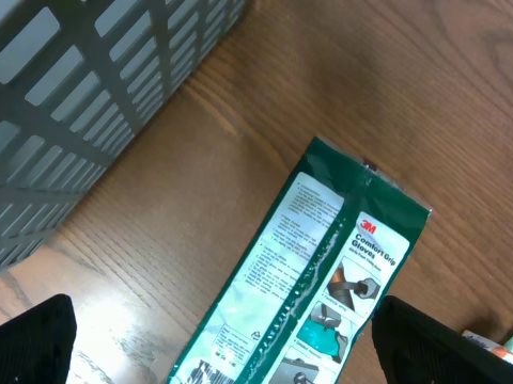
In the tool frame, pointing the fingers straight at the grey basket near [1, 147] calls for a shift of 0.081 metres left and 0.031 metres up.
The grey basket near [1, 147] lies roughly 0.101 metres from the fingertips.
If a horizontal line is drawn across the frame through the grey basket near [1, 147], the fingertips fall below it.
